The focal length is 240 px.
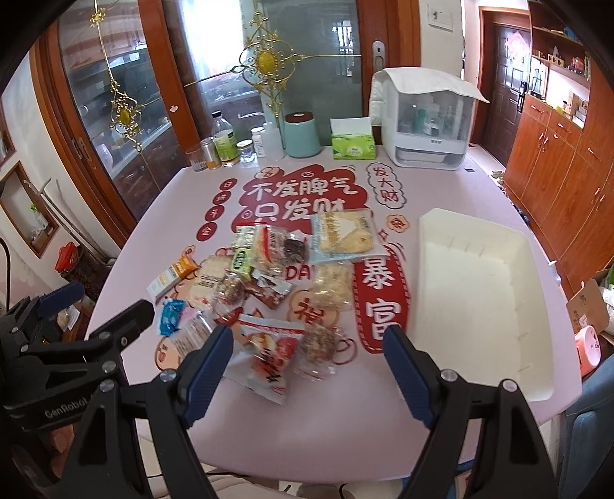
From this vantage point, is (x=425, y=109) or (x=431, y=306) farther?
(x=425, y=109)

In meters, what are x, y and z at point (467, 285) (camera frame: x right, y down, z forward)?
(0.289, 0.037, 0.351)

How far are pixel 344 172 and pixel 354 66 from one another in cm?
37.1

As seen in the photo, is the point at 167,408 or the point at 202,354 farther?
the point at 202,354

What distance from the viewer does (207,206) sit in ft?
1.910

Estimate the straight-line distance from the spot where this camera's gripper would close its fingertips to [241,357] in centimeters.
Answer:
20.0

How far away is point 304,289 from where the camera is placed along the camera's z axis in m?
0.392

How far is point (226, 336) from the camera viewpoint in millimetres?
108

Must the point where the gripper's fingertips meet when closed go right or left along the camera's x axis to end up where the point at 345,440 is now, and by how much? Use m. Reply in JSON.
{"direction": "right", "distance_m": 0.048}

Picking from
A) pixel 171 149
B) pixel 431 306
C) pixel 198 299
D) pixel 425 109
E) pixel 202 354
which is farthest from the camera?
pixel 171 149

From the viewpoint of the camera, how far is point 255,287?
0.387 metres

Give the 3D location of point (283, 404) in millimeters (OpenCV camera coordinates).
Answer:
(-34, 191, 278)

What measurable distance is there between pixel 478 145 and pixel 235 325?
139.48 inches

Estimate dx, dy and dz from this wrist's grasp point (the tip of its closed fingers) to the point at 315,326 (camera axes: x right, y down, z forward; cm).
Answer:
(1.0, 5.0, 19.1)

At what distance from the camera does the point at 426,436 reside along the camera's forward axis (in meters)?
0.222

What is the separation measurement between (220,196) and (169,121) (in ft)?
1.572

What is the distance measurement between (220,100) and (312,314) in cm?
74.9

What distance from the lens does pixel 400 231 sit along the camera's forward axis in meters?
0.450

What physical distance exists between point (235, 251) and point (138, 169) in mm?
1231

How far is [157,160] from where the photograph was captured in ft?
2.768

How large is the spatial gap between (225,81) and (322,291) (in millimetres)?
734

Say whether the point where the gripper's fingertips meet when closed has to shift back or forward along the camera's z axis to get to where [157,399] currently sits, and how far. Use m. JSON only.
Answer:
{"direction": "back", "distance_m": 0.069}

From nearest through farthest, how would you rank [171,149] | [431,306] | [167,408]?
1. [167,408]
2. [431,306]
3. [171,149]

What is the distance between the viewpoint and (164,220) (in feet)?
1.892

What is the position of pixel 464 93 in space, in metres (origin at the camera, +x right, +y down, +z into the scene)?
(0.401, -0.439, 0.378)

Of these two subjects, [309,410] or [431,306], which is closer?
[309,410]

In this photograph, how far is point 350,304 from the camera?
0.363m
